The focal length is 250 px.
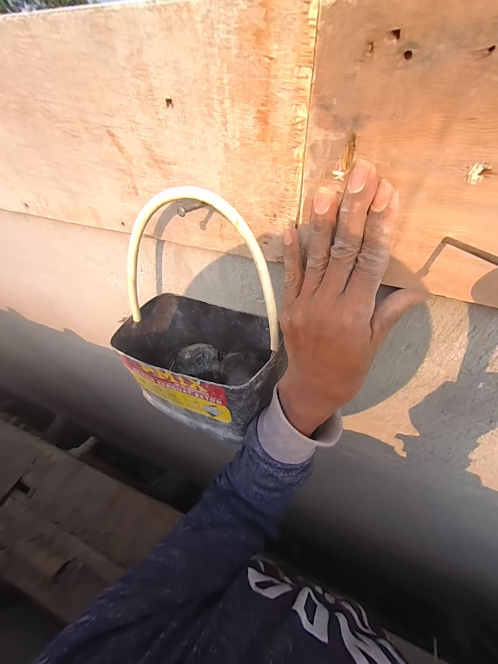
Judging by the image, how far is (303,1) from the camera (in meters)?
0.118

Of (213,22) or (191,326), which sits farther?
(191,326)

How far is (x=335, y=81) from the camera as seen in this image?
0.132 metres

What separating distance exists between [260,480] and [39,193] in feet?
1.316

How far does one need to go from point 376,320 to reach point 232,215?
0.138m

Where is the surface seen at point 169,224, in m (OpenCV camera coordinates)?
(-0.078, -0.105, 0.249)

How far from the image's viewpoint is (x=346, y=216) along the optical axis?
16.7 centimetres

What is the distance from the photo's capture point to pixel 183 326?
0.396 m

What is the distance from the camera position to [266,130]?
0.527ft

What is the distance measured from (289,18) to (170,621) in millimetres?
362

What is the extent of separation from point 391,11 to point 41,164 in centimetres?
30.2

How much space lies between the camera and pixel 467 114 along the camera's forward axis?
12.3 cm

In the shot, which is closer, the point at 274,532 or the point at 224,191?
the point at 224,191

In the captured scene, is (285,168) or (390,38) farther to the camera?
(285,168)

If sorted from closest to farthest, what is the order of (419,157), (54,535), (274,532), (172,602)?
1. (419,157)
2. (172,602)
3. (274,532)
4. (54,535)

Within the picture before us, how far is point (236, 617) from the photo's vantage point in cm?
19.1

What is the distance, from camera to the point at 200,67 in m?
0.150

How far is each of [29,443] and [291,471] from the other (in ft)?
5.750

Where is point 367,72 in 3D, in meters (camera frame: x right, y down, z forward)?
(0.059, -0.128, 0.126)

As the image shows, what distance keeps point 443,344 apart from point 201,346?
0.298 meters

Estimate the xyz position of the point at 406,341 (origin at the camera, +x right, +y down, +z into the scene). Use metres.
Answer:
(0.159, 0.009, 0.255)

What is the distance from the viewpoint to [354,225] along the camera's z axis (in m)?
0.168

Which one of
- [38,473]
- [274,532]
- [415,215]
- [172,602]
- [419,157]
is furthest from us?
[38,473]
